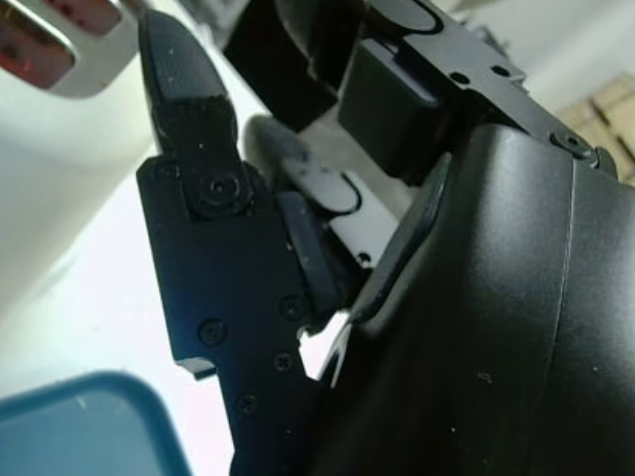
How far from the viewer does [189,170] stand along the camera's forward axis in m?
0.08

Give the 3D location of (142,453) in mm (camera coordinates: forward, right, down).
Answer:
(249, -92, 114)

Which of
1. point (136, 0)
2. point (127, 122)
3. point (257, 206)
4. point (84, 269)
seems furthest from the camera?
point (84, 269)

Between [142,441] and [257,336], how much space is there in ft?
0.72

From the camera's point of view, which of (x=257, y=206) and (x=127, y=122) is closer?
(x=257, y=206)

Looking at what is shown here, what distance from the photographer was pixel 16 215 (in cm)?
13.0

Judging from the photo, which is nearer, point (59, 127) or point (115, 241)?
point (59, 127)

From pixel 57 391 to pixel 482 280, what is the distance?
23.9 cm

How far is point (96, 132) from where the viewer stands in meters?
0.13

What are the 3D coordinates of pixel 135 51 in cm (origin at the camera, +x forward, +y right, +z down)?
(16.1, -6.2, -6.4)

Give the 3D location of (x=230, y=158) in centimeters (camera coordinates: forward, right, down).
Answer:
(8.3, -1.5, -1.4)

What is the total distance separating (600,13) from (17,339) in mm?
3418

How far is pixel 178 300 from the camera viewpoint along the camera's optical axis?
0.243ft

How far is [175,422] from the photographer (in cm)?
27.7

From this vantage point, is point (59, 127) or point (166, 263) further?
point (59, 127)

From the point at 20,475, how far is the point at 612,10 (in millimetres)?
3423

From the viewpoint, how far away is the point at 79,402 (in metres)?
0.24

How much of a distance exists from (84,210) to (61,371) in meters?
0.14

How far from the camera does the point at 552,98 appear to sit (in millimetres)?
2883

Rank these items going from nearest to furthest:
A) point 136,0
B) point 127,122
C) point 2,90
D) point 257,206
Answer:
point 257,206, point 2,90, point 127,122, point 136,0

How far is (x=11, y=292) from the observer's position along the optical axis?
6.73 inches

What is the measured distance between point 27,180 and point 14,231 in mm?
24

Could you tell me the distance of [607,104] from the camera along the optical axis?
8.920ft
